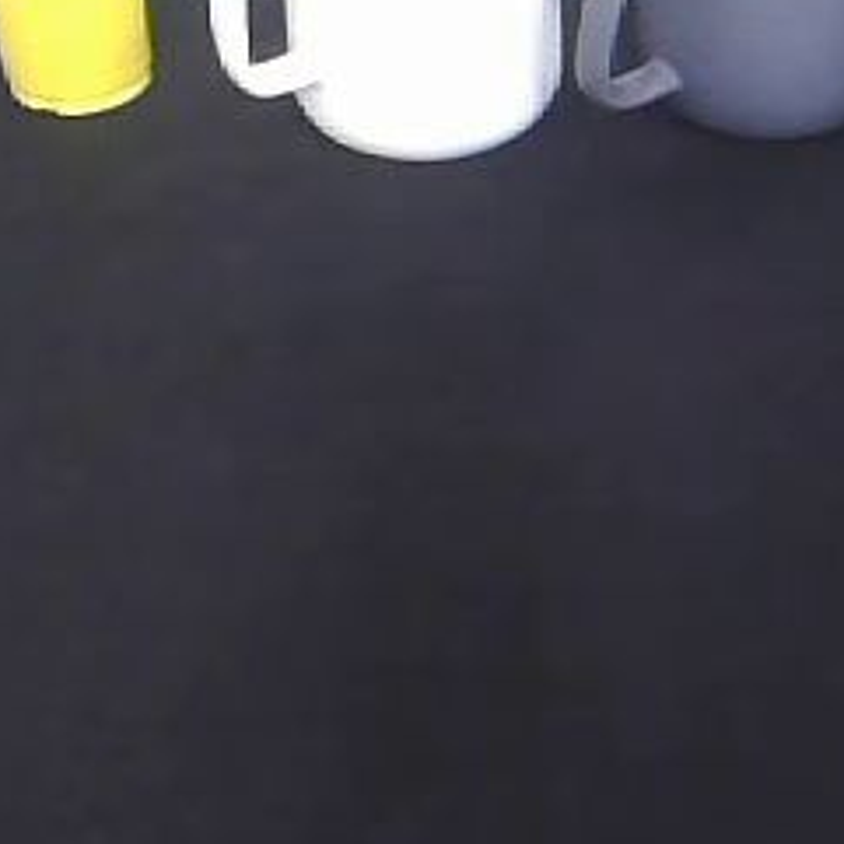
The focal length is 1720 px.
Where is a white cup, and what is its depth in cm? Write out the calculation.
Position in the image: (422, 1)
Edge pixels: (215, 29), (562, 29)
Size in the image = 562 - 215 = 347 px
Real size ≈ 10.6 cm
Depth = focal length * real size / size in the image = 1720 * 10.6 / 347 = 52.5 cm
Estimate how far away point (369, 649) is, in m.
0.37
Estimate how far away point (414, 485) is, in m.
0.41
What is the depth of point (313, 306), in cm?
46.3
